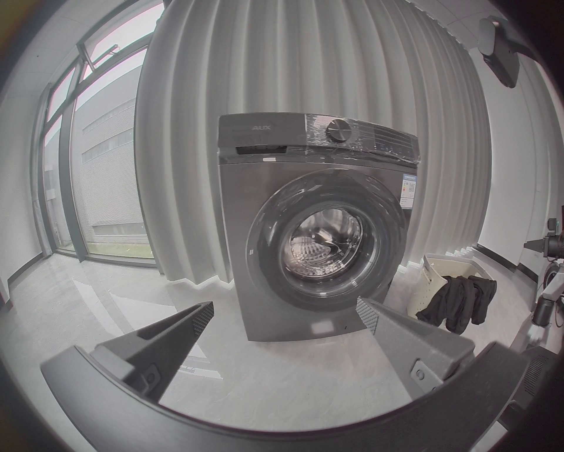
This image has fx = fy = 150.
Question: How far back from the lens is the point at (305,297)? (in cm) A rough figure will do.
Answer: About 46 cm from the camera.

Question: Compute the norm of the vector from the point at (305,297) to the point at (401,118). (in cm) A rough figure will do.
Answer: Around 120 cm, point to point.

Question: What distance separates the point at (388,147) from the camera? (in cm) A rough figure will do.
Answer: Approximately 34 cm.

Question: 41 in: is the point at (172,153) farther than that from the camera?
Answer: Nope

